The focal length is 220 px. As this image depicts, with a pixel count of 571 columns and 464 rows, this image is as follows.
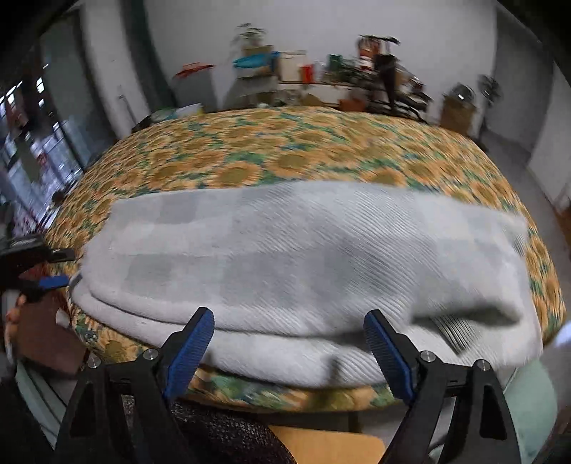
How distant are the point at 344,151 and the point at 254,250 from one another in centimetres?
24.5

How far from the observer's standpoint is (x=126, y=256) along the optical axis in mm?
197

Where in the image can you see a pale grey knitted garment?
(303,257)

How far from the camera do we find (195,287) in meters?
0.170

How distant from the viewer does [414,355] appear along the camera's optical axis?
6.9cm

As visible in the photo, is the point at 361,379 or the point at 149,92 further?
the point at 149,92

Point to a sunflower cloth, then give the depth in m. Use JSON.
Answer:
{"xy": [285, 150], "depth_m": 0.328}

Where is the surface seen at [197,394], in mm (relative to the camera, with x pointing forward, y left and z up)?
(141, 74, -120)

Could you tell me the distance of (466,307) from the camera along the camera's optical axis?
0.422 ft

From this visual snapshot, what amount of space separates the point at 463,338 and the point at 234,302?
0.191 m

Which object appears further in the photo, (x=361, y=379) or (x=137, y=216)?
(x=137, y=216)

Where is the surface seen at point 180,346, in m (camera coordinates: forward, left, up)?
(0.076, 0.044, -0.040)

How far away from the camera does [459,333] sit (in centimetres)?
12.9

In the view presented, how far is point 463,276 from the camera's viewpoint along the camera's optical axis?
0.427 ft

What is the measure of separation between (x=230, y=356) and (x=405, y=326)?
13.0cm

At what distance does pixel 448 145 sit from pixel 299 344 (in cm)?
52.5

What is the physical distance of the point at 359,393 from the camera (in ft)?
0.430

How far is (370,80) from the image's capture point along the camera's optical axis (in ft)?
4.300

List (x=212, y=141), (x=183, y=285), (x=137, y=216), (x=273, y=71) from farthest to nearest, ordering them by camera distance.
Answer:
(x=273, y=71), (x=212, y=141), (x=137, y=216), (x=183, y=285)
